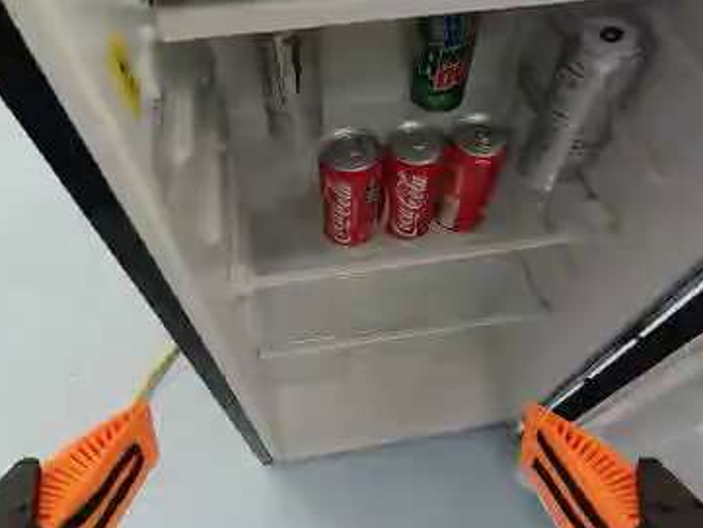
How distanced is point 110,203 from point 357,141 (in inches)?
9.35

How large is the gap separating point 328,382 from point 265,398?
6.38 inches

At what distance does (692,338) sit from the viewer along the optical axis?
426 mm

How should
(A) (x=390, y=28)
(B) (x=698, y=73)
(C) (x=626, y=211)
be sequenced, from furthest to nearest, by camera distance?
(A) (x=390, y=28) → (C) (x=626, y=211) → (B) (x=698, y=73)

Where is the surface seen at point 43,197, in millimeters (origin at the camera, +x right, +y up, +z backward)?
(-690, 146, -1042)

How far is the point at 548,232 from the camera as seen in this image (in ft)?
1.639

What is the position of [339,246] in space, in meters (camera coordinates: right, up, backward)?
(-0.012, 0.016, -0.481)

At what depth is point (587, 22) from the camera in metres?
0.429

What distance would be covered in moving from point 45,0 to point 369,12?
0.168 metres

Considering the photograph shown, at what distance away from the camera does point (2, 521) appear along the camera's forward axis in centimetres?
10.3

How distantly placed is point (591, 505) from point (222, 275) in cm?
34.4

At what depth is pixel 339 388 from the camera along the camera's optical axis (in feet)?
2.538

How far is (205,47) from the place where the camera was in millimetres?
496

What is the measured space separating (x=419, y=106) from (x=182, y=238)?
1.340ft

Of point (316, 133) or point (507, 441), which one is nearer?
point (316, 133)

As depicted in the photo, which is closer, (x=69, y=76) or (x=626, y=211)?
(x=69, y=76)

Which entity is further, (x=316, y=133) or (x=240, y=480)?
(x=240, y=480)

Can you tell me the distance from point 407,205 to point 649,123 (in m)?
0.223

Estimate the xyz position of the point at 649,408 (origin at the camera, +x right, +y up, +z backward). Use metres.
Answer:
(0.269, -0.131, -0.414)

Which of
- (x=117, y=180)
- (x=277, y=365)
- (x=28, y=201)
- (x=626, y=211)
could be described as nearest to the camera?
(x=117, y=180)

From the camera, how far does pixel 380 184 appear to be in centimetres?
43.9

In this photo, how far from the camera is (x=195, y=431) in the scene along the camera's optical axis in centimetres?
73.4

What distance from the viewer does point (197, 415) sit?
750 millimetres
